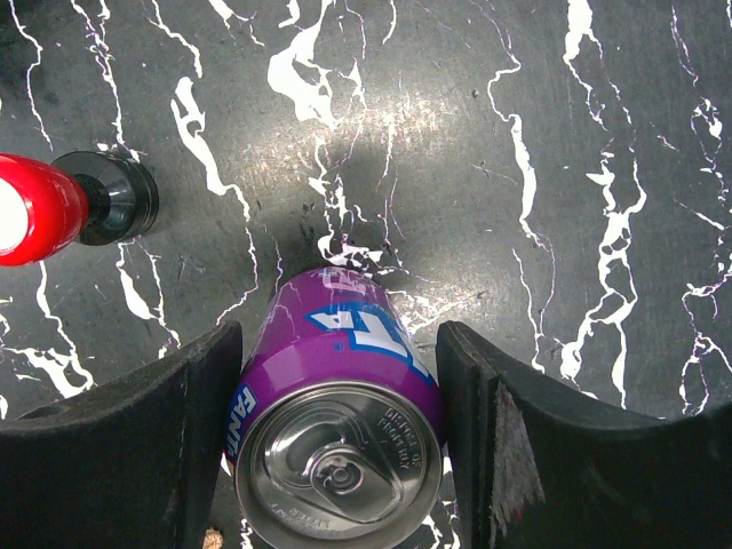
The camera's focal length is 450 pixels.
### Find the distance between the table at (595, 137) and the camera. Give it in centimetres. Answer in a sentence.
It's 20.9 cm away.

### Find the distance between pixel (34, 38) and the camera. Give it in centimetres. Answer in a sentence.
It's 18.9 cm away.

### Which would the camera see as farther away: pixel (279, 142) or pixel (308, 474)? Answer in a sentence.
Pixel (279, 142) is farther.

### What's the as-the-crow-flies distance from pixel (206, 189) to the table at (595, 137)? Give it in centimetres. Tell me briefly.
approx 18.3 cm

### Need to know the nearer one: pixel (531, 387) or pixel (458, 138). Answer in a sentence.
Pixel (531, 387) is closer.

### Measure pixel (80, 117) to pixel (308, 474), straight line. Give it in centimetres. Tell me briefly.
About 18.6 cm apart.

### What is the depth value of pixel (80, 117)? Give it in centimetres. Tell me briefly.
Maybe 19.8 cm.

